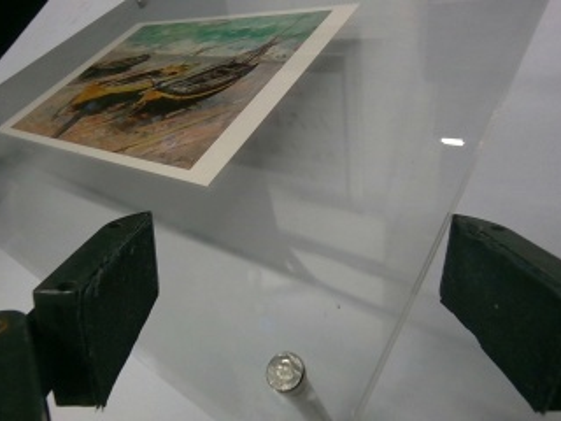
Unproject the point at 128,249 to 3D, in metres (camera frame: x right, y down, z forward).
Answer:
(-0.032, 0.008, 0.080)

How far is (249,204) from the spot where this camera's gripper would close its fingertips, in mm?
77

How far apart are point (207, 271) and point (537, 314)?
13.5 cm

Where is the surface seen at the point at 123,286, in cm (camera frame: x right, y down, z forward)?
(-3.2, 1.6, 7.7)

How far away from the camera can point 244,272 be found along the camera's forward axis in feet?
0.554

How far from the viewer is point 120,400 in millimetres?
162

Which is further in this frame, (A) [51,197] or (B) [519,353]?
(A) [51,197]

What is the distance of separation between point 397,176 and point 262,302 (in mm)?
77

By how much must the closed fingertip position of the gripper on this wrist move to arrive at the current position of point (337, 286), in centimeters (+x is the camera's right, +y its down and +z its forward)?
(1.8, 2.1, 3.7)

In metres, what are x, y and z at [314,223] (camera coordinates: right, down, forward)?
(0.015, 0.006, 0.166)

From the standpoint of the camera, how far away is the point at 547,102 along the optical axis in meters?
0.150

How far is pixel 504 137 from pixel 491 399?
0.095 metres

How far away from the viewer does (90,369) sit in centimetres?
6.4

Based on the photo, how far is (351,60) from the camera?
204 millimetres

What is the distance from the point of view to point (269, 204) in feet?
0.593

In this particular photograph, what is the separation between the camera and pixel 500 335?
76mm

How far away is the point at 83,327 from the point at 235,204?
129 millimetres

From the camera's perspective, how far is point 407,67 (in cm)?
18.6

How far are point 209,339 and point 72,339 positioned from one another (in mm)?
103

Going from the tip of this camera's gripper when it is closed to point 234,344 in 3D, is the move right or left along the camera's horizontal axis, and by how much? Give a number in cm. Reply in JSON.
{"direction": "left", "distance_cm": 2.3}

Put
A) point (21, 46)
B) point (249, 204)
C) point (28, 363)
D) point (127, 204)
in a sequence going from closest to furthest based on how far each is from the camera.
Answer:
point (28, 363) → point (249, 204) → point (127, 204) → point (21, 46)

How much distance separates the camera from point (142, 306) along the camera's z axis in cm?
8.5

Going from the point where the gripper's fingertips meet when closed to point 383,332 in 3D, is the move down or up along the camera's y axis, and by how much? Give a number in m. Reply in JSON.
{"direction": "down", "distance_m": 0.034}

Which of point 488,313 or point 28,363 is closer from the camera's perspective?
point 28,363

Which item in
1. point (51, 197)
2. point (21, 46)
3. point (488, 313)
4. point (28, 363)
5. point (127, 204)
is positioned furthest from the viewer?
point (21, 46)

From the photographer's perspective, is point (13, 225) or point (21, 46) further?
point (21, 46)

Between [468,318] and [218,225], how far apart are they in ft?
0.414
